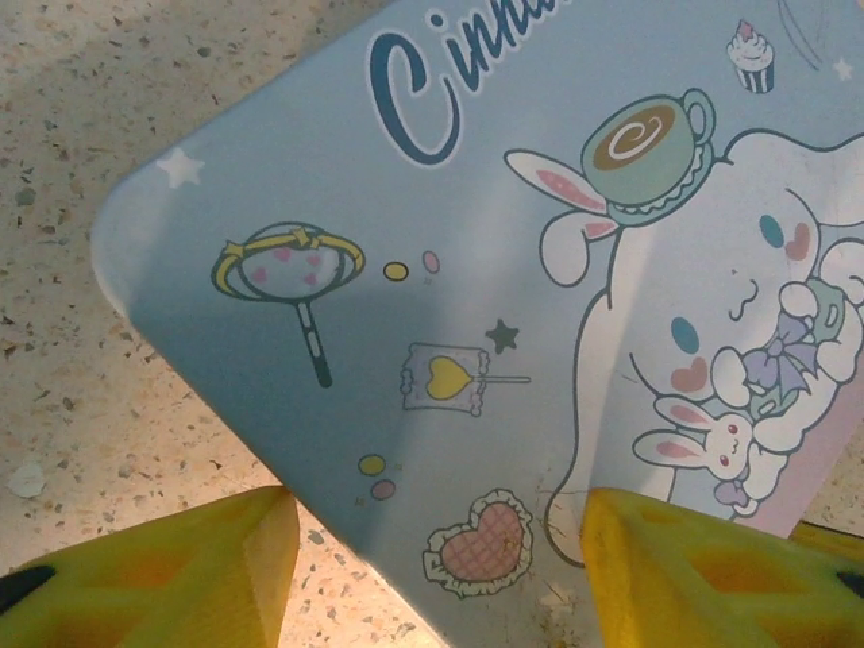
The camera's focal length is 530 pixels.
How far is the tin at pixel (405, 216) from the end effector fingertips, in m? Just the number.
0.052
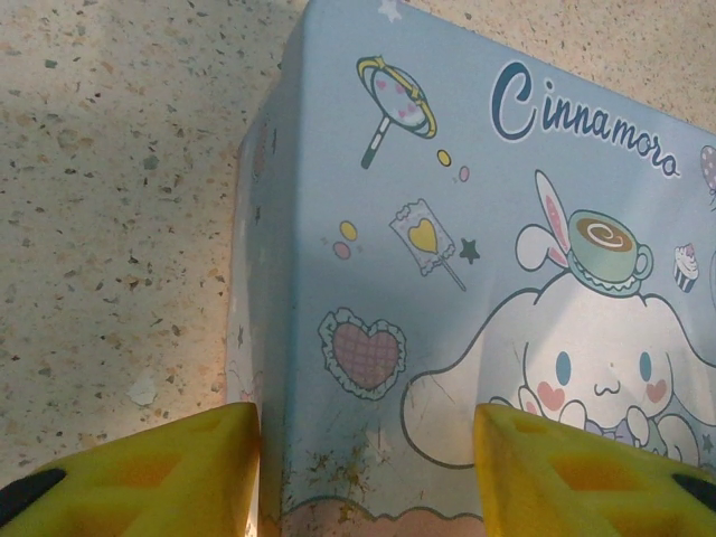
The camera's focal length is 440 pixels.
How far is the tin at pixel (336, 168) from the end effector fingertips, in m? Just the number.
0.055
